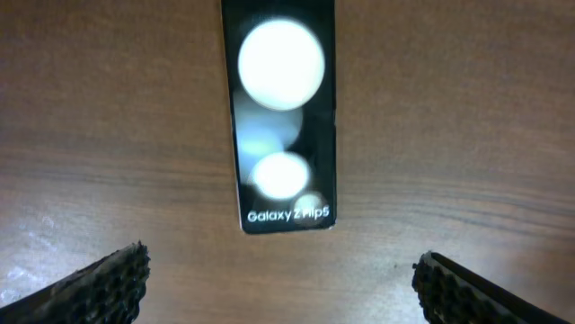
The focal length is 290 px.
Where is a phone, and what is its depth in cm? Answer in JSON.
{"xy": [280, 31], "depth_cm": 18.4}
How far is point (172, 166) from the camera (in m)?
0.21
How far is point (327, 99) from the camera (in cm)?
19.6
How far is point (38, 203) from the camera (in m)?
0.20
